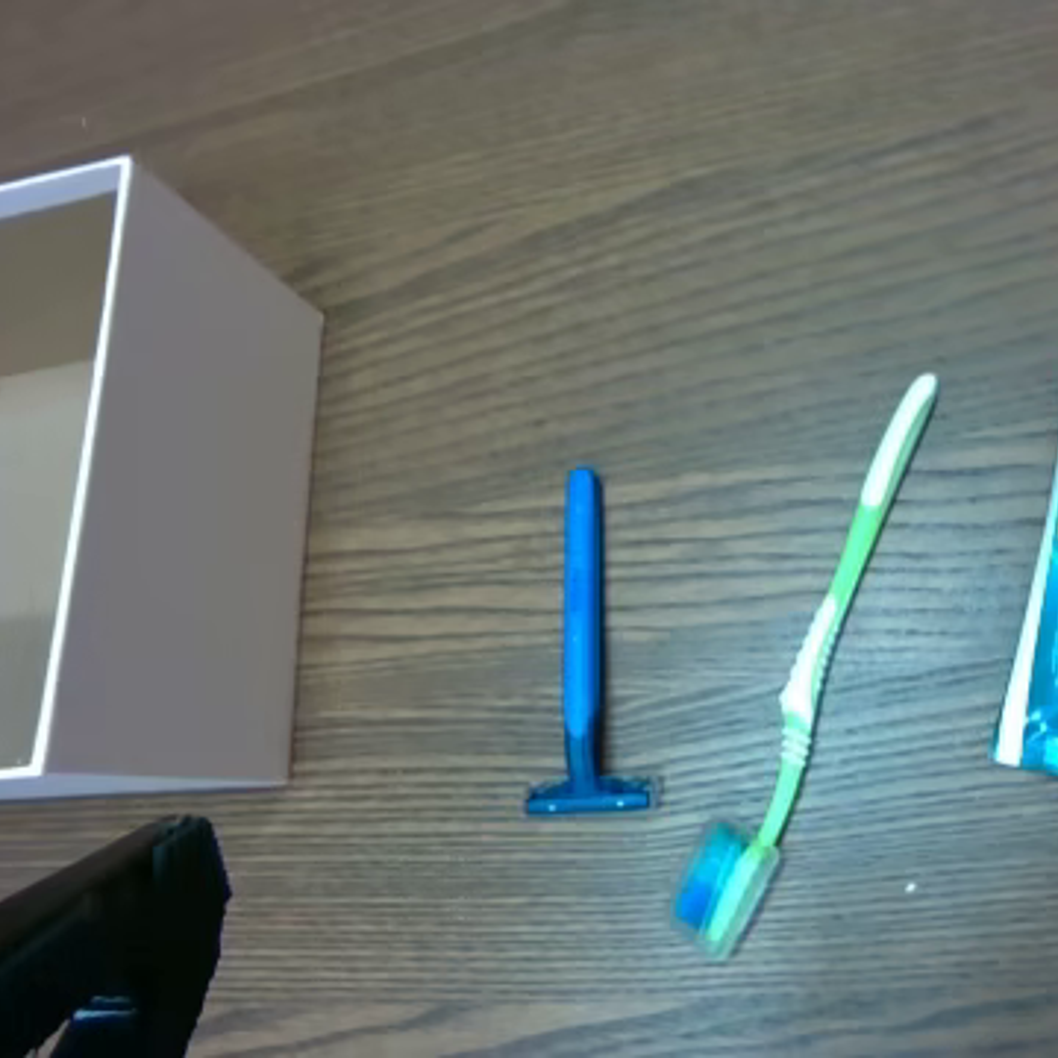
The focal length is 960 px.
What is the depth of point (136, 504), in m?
0.275
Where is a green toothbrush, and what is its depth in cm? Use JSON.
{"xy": [733, 865], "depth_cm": 27.5}
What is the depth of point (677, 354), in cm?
34.1
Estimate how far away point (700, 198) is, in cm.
35.8
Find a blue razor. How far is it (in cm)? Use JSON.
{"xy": [595, 792], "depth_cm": 29.1}
